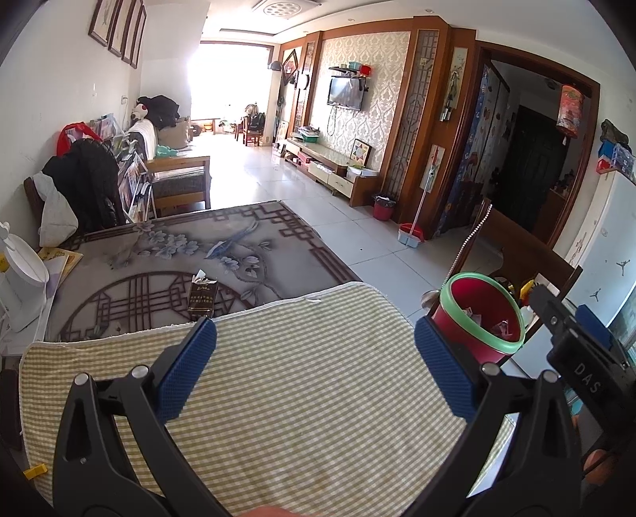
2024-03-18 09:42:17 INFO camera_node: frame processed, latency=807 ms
Prompt: How far off is the dark cigarette pack at (203, 298) from whoever took this picture? A rough figure will do. Reply in plain English.
Response: Approximately 0.4 m.

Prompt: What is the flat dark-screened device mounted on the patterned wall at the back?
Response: Television

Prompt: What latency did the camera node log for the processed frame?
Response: The camera node logged a latency of 807 ms.

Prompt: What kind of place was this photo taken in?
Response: A home living and dining area

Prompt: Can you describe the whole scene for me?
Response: A gripper reaches over a table that has a checked cloth in front and a grey floral cover behind it, with a small dark packet on top. Beyond it is a bright, tiled living area with wooden furniture, a wall-mounted screen and a large window. A red and green bin sits on a chair to the right, and bags and dark clothing are piled up on the left.

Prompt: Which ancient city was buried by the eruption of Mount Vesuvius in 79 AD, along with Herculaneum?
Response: Pompeii

Prompt: which of the grey patterned table cover at (239, 255) and the green checked mat at (310, 398) does the camera see from farther away
Reply in plain English.
Response: I'd go with the grey patterned table cover.

